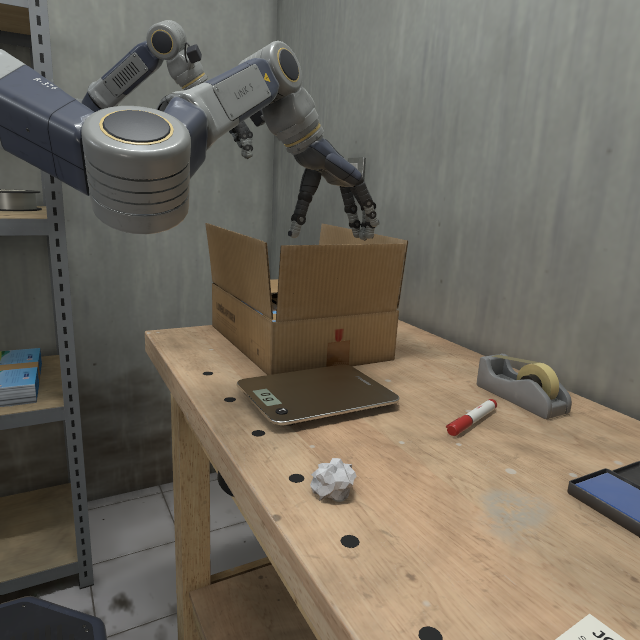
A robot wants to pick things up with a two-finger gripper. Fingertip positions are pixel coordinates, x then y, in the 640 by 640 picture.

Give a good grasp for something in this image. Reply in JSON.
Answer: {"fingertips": [[301, 484], [364, 489]]}

